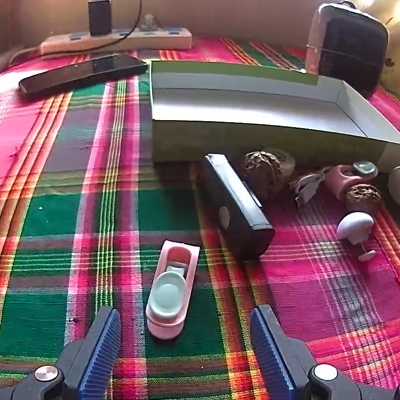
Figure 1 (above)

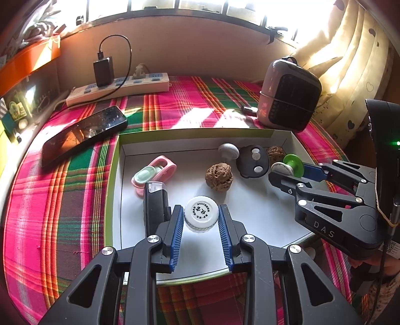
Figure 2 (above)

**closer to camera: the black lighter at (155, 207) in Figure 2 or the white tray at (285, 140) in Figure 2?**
black lighter

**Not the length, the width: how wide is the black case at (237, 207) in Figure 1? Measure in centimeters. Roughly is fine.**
2

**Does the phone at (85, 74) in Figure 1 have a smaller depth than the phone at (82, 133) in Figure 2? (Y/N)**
N.

